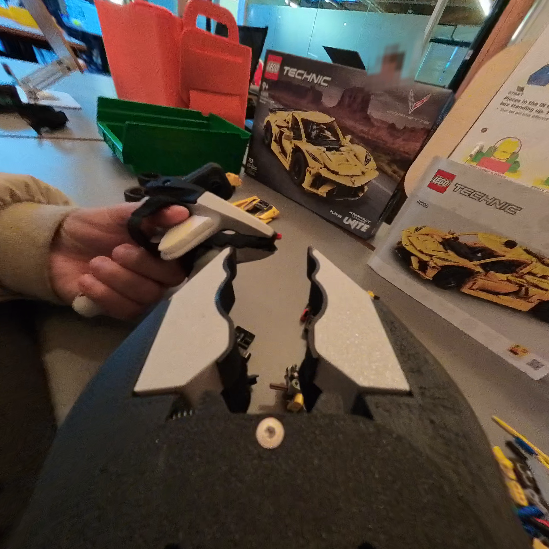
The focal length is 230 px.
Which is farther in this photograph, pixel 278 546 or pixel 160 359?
pixel 160 359

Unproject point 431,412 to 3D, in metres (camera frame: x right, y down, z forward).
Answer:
(0.039, 0.034, 0.057)

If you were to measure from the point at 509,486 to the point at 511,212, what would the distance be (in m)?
0.28

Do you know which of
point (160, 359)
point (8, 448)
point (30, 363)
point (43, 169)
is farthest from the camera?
point (43, 169)

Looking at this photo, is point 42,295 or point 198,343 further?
point 42,295

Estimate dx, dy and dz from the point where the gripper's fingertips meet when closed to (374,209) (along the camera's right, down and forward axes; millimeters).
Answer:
(202, -116, 311)

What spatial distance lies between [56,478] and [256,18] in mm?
6404

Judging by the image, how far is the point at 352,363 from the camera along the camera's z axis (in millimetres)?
68

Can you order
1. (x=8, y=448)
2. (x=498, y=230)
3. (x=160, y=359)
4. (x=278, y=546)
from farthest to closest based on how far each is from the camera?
(x=498, y=230) > (x=8, y=448) > (x=160, y=359) > (x=278, y=546)

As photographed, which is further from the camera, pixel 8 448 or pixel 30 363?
pixel 30 363

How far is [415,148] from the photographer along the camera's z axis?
39.0 centimetres

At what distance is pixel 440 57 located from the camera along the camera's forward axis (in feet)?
10.41

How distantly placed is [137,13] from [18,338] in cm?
80.0

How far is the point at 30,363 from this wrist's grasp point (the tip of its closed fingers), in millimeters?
205

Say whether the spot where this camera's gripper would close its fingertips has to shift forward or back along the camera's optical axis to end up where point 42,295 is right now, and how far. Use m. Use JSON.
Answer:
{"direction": "forward", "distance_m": 0.034}

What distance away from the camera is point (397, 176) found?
1.375ft

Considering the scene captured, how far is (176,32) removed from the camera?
55.3 cm

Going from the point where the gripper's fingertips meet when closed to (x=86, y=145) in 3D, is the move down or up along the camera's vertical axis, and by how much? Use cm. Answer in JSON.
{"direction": "up", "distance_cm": 29.3}

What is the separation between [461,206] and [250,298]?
0.31 metres

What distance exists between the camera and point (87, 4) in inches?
144.60

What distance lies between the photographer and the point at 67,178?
42.1cm

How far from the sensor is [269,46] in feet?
13.84

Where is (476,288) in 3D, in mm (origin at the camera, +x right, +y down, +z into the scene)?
(285, 20, 326)

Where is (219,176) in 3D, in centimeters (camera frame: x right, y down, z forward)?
(-6.5, -11.4, 26.9)

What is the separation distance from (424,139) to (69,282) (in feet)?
1.68

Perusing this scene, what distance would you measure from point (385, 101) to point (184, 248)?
1.456 feet

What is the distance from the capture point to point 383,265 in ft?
1.32
